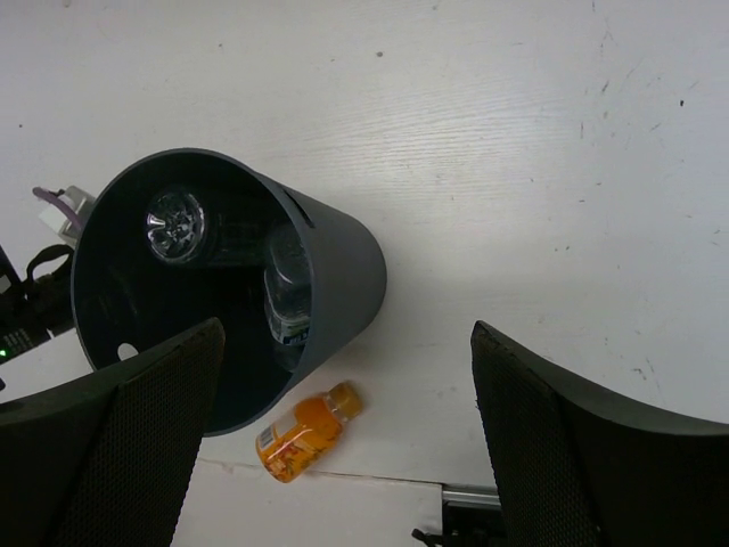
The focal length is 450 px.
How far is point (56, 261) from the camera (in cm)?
64.3
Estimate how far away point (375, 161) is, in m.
0.502
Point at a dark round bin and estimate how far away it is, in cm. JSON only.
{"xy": [130, 299], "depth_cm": 38.1}
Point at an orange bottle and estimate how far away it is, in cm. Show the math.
Pixel: (292, 443)
Edge pixels: (264, 466), (356, 392)
Size in the image = √((356 - 264)² + (466 - 392)²) = 118 px
Real size ≈ 12.4 cm
Depth = focal length · real size / size in the image = 450 · 12.4 / 118 = 47.3 cm
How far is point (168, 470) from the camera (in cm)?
10.8
